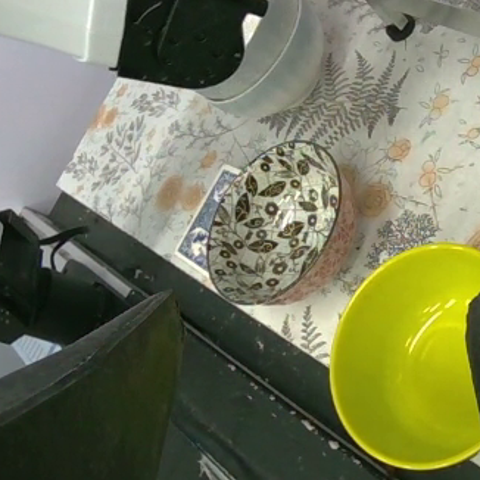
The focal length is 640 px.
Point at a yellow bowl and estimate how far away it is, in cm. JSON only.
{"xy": [399, 371], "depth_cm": 36.0}
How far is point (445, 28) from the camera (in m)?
0.471
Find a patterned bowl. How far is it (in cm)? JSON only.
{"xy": [281, 227], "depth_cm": 47.1}
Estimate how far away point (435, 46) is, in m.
0.470
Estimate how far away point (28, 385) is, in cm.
9.1
